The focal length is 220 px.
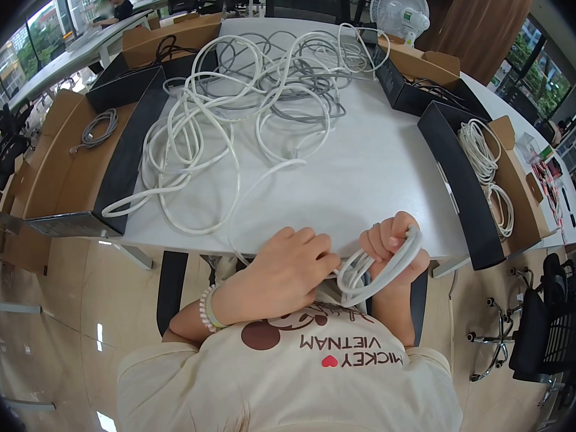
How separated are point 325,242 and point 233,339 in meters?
0.149

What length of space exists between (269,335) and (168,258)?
0.959ft

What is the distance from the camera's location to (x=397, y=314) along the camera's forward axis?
27.3cm

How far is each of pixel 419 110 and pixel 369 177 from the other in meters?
0.281

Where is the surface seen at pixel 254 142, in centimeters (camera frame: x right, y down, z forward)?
(-5.5, -11.9, 34.3)

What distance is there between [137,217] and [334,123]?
1.231 feet

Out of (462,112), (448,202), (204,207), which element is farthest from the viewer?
(462,112)

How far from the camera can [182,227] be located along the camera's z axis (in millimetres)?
272

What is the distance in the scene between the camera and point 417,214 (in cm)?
31.7

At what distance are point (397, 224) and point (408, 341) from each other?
25.4cm

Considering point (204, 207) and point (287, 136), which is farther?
point (287, 136)

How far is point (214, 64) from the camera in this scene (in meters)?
0.378

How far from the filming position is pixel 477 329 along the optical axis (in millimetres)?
888

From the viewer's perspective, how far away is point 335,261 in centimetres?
24.5

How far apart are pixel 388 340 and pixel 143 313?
1.081 m

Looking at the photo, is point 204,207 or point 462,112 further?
point 462,112

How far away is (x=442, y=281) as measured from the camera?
3.352ft

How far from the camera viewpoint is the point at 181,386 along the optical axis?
0.146m

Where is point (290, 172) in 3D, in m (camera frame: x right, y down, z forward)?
(0.004, -0.063, 0.319)

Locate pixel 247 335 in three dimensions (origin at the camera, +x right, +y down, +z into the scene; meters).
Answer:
(-0.042, 0.124, 0.203)

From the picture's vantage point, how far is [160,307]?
36.7 cm

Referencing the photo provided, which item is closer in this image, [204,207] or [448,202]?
[204,207]

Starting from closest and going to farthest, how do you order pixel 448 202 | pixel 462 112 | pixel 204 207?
pixel 204 207 < pixel 448 202 < pixel 462 112
